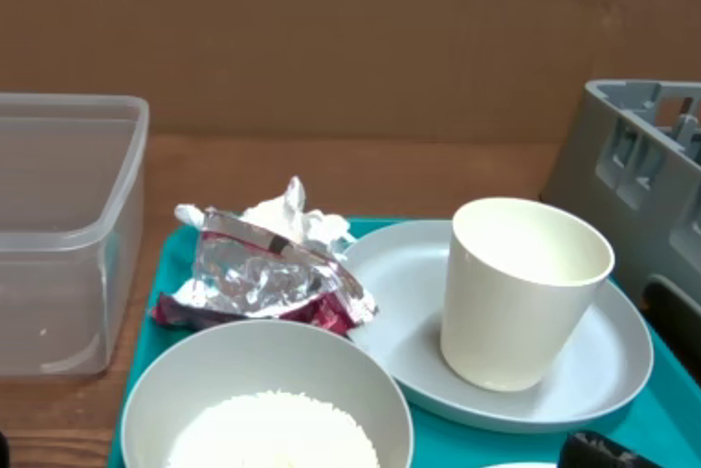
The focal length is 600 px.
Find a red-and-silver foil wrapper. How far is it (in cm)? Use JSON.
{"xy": [263, 278], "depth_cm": 34.3}
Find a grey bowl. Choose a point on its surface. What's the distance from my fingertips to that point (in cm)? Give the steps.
Where the fingertips would meet: pixel (269, 453), depth ≈ 9.5 cm
Grey bowl: pixel (255, 356), depth ≈ 30.3 cm
Ahead = object depth − fingertip depth = 30.3 − 9.5 = 20.8 cm
Right of the fingertips ≈ -0.9 cm
Down from the fingertips ≈ 2.5 cm
Total distance = √(ahead² + right² + down²) = √(20.8² + (-0.9)² + 2.5²) = 21.0 cm
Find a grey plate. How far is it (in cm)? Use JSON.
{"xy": [600, 369], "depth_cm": 33.9}
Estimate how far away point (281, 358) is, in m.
0.303
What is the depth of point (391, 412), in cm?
26.5
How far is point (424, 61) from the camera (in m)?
0.585
